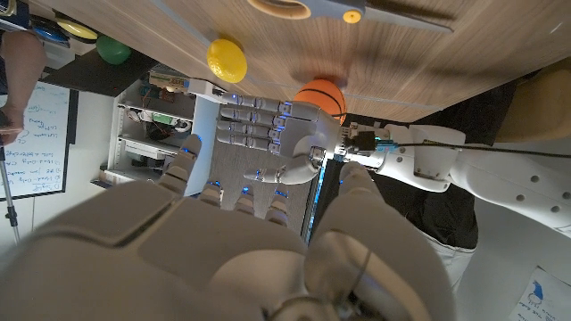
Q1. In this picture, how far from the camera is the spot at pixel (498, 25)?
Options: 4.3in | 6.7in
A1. 6.7in

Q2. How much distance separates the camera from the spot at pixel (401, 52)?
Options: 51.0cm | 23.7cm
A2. 23.7cm

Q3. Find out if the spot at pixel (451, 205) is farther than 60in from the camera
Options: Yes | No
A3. No

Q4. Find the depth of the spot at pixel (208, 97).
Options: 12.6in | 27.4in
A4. 27.4in

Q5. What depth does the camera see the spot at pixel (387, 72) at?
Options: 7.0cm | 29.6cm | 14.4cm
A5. 29.6cm

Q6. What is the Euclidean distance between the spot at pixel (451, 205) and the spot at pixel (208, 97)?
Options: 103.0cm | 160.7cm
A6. 103.0cm

